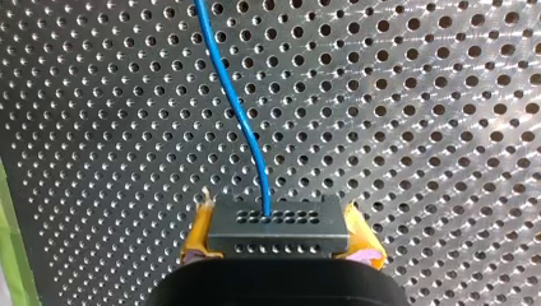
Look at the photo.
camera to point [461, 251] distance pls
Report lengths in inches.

12.3 in.

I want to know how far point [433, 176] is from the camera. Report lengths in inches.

11.7 in.

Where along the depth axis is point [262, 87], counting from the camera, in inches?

11.9 in.

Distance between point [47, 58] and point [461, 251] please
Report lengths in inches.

15.3 in.

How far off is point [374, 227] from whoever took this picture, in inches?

13.0 in.

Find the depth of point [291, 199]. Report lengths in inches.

13.2 in.

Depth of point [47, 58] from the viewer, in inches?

13.3 in.

